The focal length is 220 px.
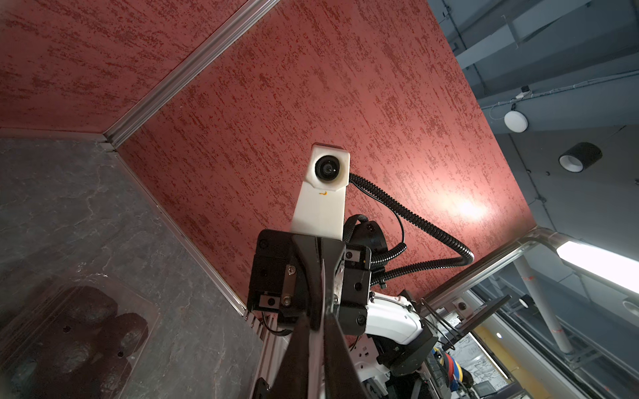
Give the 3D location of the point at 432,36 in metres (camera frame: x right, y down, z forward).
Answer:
(0.326, -0.430, 0.635)

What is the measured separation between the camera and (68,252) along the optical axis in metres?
0.398

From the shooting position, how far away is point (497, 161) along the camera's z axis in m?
0.709

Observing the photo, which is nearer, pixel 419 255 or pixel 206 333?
pixel 206 333

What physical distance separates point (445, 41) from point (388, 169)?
1.204ft

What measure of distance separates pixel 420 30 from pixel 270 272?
746 millimetres

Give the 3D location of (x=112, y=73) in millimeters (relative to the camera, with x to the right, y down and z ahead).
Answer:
(-451, -258, 494)

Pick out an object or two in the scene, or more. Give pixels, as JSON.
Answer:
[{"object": "sheet", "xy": [316, 359]}]

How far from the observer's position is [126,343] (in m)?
0.323

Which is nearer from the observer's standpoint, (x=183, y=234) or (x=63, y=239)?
(x=63, y=239)

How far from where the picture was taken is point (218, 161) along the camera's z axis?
70.0 centimetres

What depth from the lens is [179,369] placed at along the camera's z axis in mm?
447

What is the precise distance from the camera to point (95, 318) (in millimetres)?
333

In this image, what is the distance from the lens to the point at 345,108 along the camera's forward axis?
67.5cm

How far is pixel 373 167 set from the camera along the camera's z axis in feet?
2.335

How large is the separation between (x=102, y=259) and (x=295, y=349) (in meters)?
0.556

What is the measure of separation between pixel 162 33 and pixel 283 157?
15.11 inches
